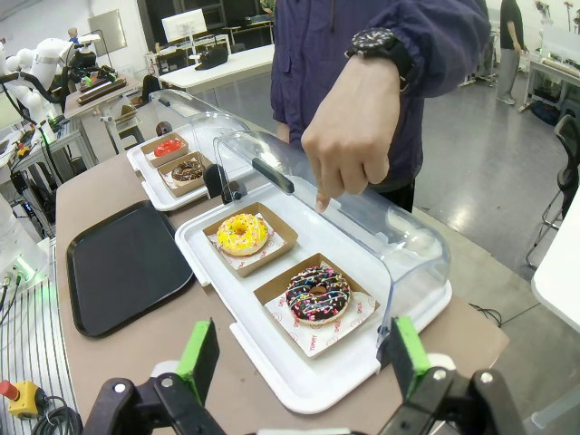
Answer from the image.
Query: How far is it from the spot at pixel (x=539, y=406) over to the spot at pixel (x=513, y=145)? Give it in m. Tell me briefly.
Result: ~2.0m
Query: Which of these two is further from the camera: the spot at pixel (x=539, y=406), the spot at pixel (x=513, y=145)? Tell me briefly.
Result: The spot at pixel (x=513, y=145), I'd say.
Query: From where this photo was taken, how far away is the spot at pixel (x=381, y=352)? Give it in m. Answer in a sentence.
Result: The spot at pixel (x=381, y=352) sits about 0.4m away.
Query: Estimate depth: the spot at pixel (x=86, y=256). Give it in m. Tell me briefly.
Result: About 0.7m.
